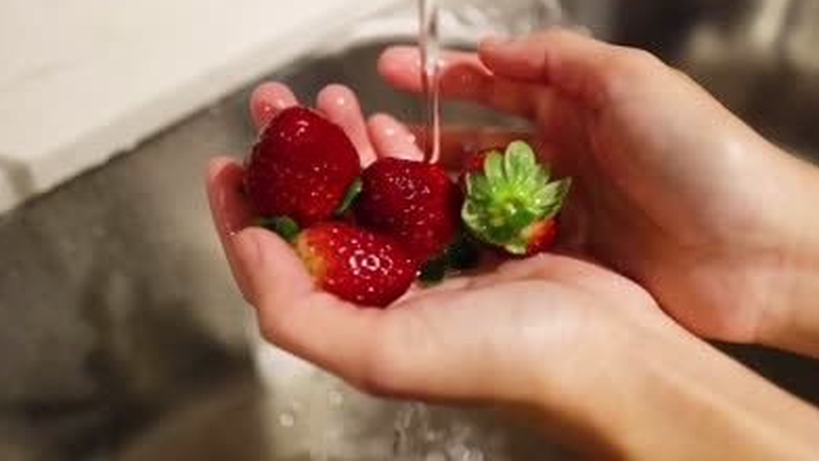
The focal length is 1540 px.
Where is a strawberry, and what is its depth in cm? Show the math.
Position in the image: (355, 262)
Endpoints: (294, 239), (409, 286)
Apparent span = sqrt((409 - 294)^2 + (286 - 239)^2) = 124 px
Real span ≈ 3.9 cm
Depth = focal length * real span / apparent span = 1540 * 3.9 / 124 = 48.4 cm
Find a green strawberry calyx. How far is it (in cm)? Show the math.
Position in the image: (512, 198)
Endpoints: (480, 237), (537, 162)
Apparent span = sqrt((537 - 480)^2 + (237 - 162)^2) = 94 px
Real span ≈ 3.1 cm
Depth = focal length * real span / apparent span = 1540 * 3.1 / 94 = 50.8 cm
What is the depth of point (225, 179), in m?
0.521
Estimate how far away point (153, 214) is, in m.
0.594
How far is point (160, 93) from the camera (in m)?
0.572
